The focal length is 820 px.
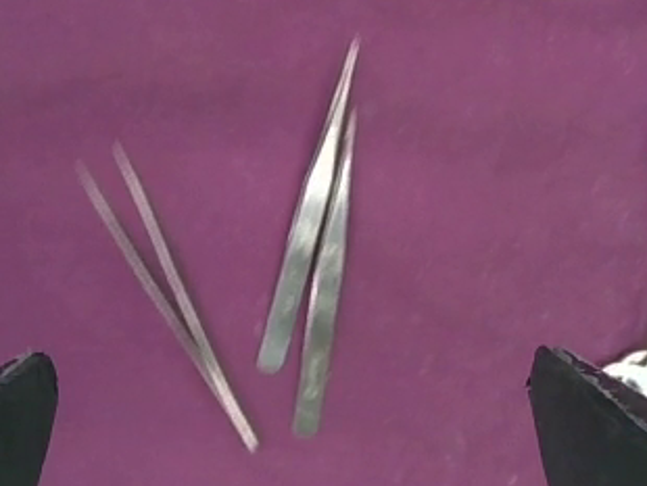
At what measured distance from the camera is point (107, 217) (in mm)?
310

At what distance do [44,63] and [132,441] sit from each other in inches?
5.98

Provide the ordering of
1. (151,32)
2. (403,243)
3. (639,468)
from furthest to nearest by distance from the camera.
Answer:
(403,243) → (151,32) → (639,468)

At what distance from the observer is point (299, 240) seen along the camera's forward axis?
1.026ft

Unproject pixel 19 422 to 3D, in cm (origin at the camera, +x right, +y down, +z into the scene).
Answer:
(-4.9, 2.9, 13.1)

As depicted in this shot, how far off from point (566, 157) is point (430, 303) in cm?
7.7

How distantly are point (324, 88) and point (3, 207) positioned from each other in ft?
0.423

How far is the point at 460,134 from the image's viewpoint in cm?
30.8

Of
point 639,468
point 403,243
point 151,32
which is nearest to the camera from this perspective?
point 639,468

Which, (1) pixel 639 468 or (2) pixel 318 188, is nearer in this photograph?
(1) pixel 639 468

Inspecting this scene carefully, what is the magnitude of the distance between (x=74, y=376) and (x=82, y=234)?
58mm

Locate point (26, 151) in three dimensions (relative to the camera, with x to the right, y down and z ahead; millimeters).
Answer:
(-110, -34, 303)

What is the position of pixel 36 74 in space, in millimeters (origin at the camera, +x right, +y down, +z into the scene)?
(-105, -62, 297)

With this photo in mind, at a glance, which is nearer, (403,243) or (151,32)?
(151,32)

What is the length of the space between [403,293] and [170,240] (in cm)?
9.3

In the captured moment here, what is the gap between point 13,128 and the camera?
0.988 feet

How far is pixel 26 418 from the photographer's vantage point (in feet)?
0.441

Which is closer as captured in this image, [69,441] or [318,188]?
[318,188]

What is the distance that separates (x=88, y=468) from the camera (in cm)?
33.4

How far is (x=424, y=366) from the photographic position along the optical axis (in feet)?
1.080

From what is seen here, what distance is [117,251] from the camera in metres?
0.313

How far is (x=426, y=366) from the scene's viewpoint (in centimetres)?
32.9

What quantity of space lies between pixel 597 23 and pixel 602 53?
1.1cm
